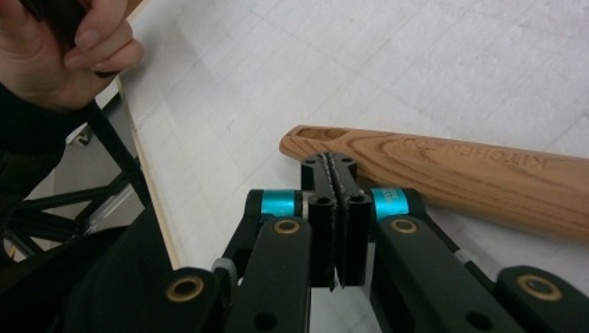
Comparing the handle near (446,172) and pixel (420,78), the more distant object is pixel (420,78).
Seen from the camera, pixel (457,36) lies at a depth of 12.1 centimeters.
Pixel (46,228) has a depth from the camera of 122.8 centimeters.
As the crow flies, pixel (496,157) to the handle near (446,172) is 1.1 centimeters.
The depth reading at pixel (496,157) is 7.1 centimeters.
